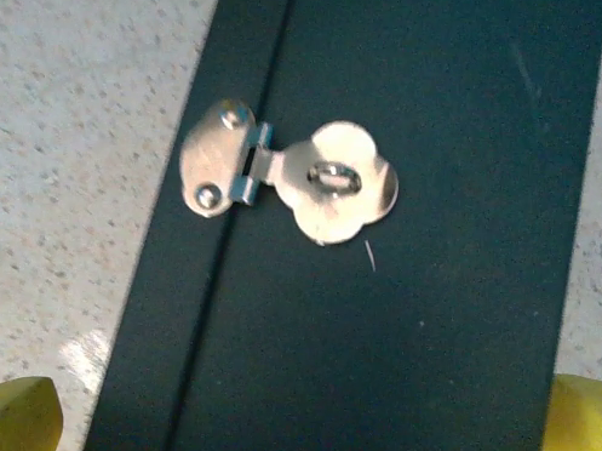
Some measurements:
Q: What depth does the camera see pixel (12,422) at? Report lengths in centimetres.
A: About 7.9 centimetres.
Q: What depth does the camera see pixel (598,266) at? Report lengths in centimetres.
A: About 19.8 centimetres.
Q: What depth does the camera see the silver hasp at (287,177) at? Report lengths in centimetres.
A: About 8.7 centimetres.
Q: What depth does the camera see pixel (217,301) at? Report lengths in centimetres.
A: About 8.6 centimetres.
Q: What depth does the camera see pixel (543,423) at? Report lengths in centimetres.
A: About 7.7 centimetres.
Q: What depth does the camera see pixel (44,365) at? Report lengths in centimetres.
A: About 21.9 centimetres.
